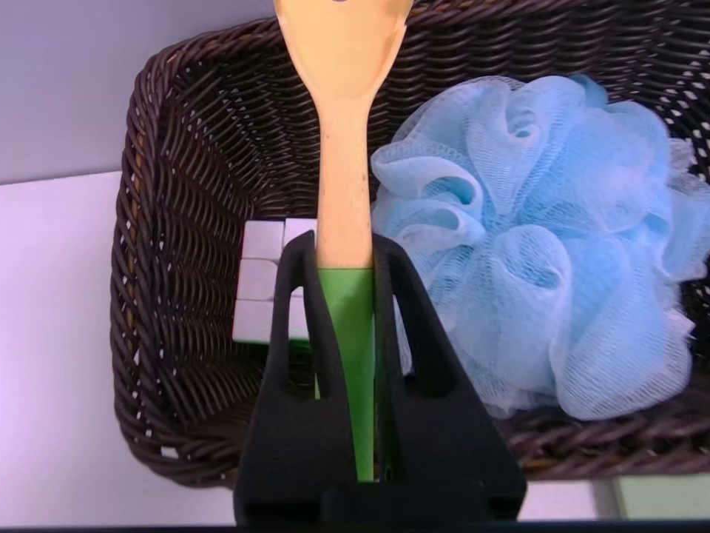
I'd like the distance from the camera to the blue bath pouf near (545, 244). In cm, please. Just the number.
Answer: 16.0
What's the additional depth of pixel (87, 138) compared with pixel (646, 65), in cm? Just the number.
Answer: 4.1
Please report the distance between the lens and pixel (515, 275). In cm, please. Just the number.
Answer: 16.2
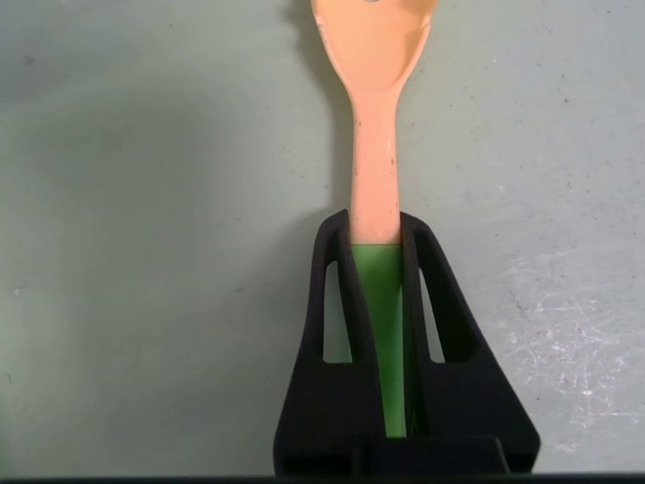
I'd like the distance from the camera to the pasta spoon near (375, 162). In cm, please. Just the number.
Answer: 11.6
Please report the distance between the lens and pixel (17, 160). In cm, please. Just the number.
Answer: 12.6
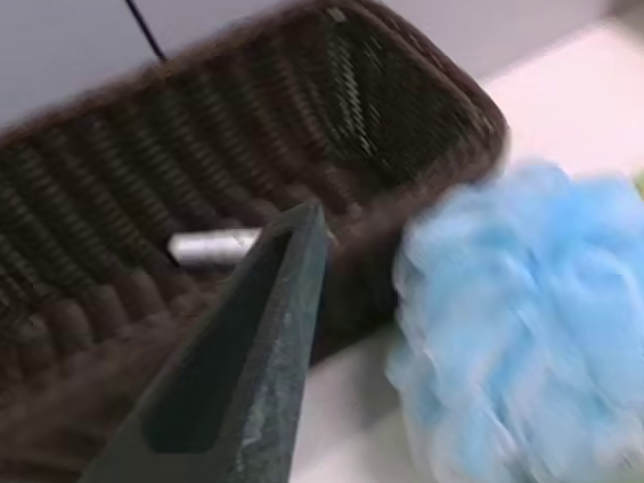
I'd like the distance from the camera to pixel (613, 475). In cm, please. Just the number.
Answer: 23.0
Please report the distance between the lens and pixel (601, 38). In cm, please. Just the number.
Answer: 49.2
